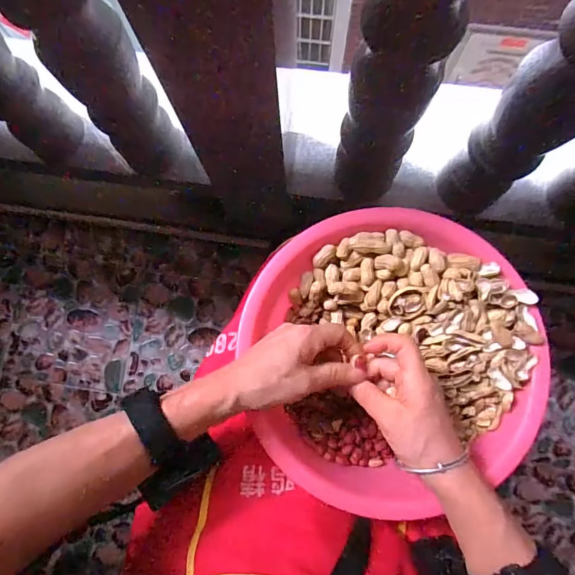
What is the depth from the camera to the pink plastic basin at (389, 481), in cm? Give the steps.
Edges: (235, 354), (550, 356)
Actual size across the view ≈ 29.5 cm
Apparent size = √((550 - 235)² + (356 - 354)²) = 315 px
Focal length ≈ 410 px
Distance from the camera = focal length · actual size / apparent size = 410 · 29.5 / 315 = 38.4 cm
